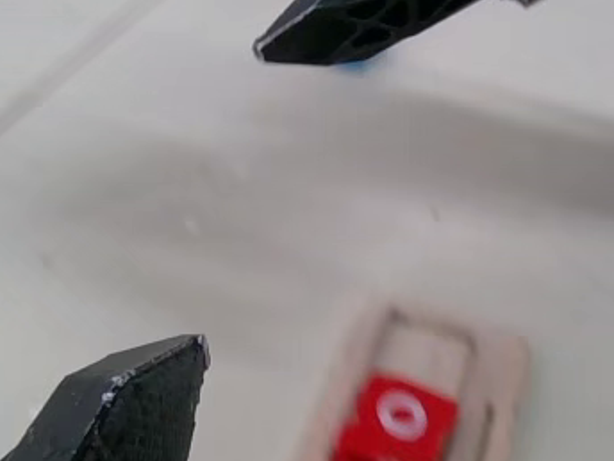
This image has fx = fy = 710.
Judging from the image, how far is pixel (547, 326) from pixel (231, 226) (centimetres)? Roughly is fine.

Approximately 12 cm.

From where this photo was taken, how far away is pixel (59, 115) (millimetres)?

Approximately 305 mm.

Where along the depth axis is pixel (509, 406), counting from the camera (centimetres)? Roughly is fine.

Approximately 22 cm.

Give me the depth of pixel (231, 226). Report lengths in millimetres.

Approximately 268 mm.

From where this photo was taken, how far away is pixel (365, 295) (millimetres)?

Approximately 253 mm.

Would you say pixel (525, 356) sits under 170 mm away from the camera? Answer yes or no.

No.

